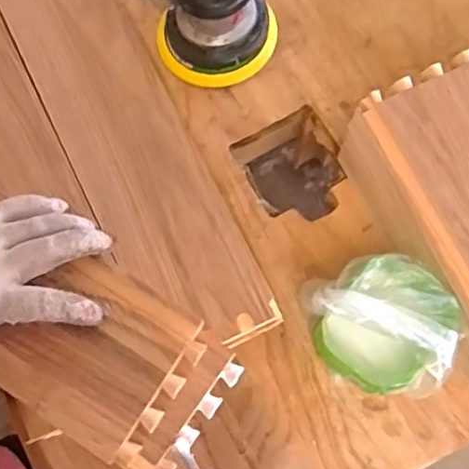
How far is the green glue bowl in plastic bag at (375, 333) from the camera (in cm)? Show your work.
Opposite edges: (310, 323), (465, 323)
Actual span ≈ 12.1 cm
Span in the image = 465 − 310 = 155 px
Focal length ≈ 600 px
Depth = focal length × actual span / span in the image = 600 × 12.1 / 155 = 46.8 cm
